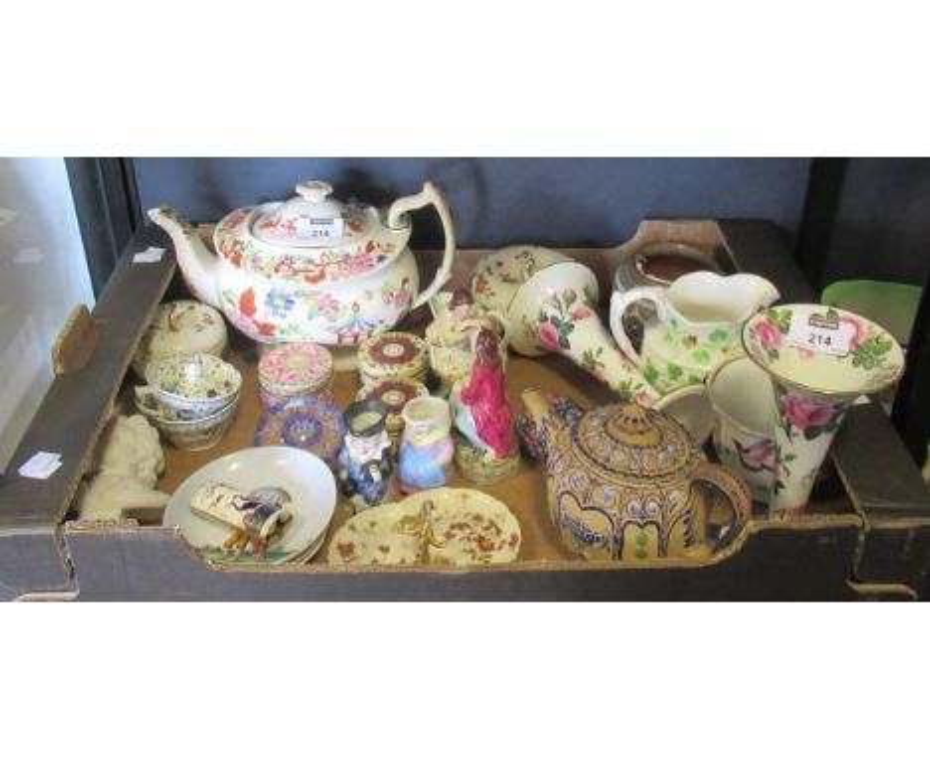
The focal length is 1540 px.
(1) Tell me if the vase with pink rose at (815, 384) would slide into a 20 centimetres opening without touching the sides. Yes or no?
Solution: yes
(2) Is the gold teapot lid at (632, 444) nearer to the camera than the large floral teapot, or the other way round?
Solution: gold teapot lid
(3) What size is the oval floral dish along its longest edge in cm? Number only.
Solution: 15
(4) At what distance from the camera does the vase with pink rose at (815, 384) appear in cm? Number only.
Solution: 115
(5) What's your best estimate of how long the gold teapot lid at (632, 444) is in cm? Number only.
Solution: 10
